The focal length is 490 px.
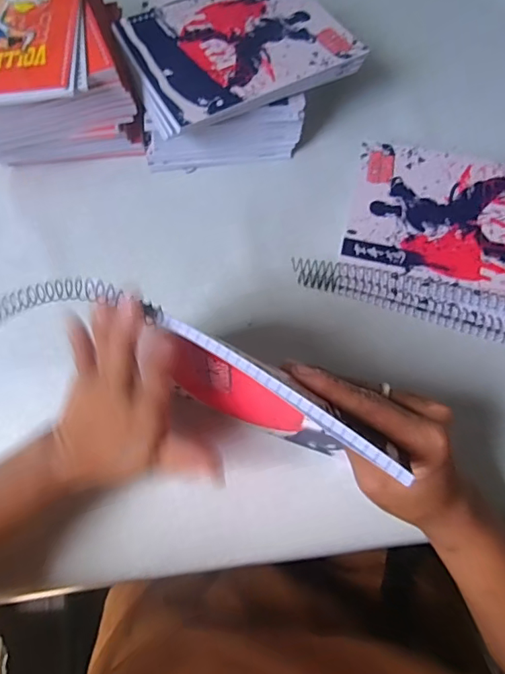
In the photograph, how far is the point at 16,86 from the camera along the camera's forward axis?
0.381 m

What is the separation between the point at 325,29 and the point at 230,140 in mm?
138

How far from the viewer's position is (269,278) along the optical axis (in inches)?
17.39

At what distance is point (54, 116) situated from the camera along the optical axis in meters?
0.407

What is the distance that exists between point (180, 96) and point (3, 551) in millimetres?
381

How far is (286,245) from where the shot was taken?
17.72 inches

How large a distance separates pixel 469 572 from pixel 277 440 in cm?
13.8

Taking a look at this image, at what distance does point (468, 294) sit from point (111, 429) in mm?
290

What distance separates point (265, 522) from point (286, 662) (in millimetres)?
84

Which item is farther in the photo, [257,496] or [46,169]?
[46,169]

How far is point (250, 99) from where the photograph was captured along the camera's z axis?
422 millimetres

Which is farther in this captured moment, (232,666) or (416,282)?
(416,282)

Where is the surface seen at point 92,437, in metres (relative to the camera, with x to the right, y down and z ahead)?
(-0.104, 0.064, 0.319)

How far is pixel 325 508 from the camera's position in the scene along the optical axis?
0.372 m

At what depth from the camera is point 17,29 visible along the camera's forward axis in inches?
16.06

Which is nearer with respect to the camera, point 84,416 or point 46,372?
point 84,416

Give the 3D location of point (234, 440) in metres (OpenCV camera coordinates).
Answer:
(-0.015, 0.076, 0.380)

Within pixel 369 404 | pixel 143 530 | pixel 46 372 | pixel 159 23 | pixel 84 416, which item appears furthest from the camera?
pixel 159 23

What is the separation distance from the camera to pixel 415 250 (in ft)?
1.382

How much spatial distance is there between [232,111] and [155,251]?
5.68 inches

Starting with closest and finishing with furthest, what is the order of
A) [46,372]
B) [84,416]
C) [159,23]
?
1. [84,416]
2. [46,372]
3. [159,23]

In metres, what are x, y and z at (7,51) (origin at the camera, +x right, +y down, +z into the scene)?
(-0.217, -0.252, 0.396)

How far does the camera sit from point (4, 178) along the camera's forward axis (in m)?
0.477
